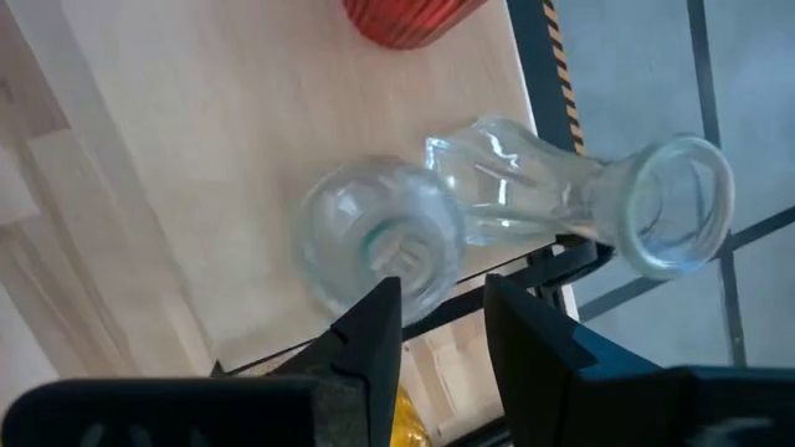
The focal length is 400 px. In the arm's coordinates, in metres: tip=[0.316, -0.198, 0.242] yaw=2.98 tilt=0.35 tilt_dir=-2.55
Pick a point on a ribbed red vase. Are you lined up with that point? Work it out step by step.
Ribbed red vase: at (404, 24)
Going straight down, the gripper lands at: (387, 245)
Offset right in the image ≈ 0.006 m
Offset up in the image ≈ 0.093 m
Image right, in the arm's axes = (cos(yaw), sin(yaw)) = (cos(2.98), sin(2.98)) = (-0.987, 0.161)
Image up, in the arm's axes = (-sin(yaw), cos(yaw)) = (-0.161, -0.987)
Move = offset right × image right + offset up × image up = 0.006 × (-0.987, 0.161) + 0.093 × (-0.161, -0.987) = (-0.021, -0.091) m
Goal = tip + move = (0.316, -0.198) + (-0.021, -0.091) = (0.295, -0.289) m
Length of the move = √((-0.021)² + (-0.091)²) = 0.093 m
Lined up (within 0.02 m)? 0.093 ≥ 0.02, so no
